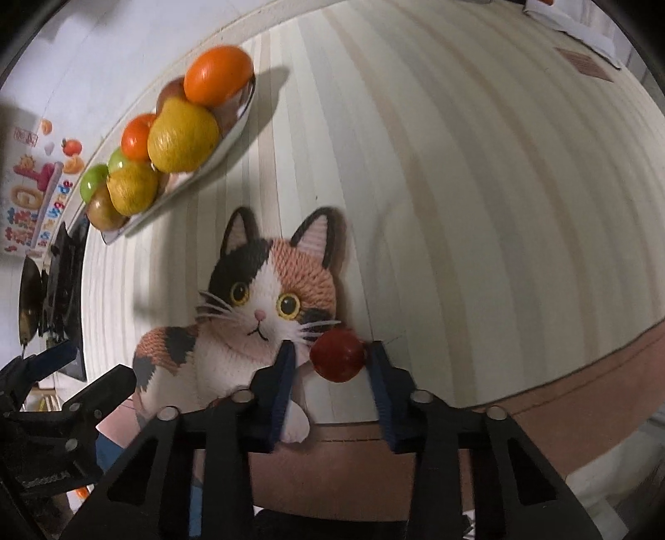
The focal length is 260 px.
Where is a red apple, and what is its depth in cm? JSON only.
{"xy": [338, 353], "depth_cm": 11.7}
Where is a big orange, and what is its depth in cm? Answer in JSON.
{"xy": [215, 77], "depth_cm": 13.3}
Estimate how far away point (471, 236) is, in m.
0.120
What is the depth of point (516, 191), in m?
0.112
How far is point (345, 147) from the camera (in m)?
0.153
